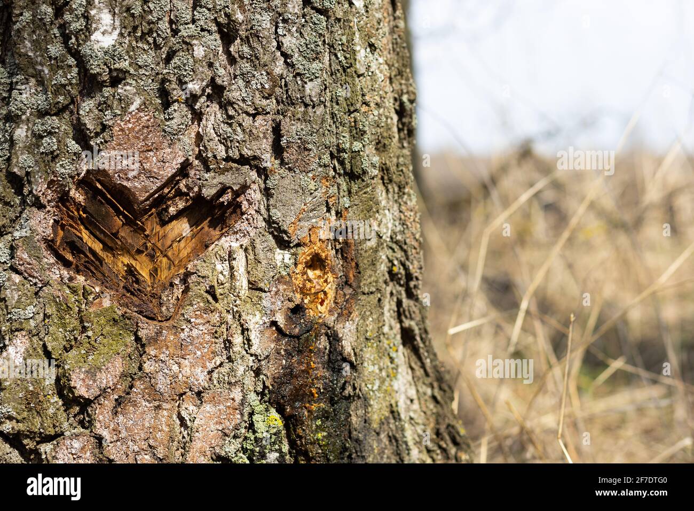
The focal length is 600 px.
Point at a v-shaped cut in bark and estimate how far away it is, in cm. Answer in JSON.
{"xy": [136, 239], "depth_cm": 44.5}
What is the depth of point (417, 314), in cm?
53.4
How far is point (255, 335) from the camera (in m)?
0.451
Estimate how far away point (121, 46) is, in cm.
41.7
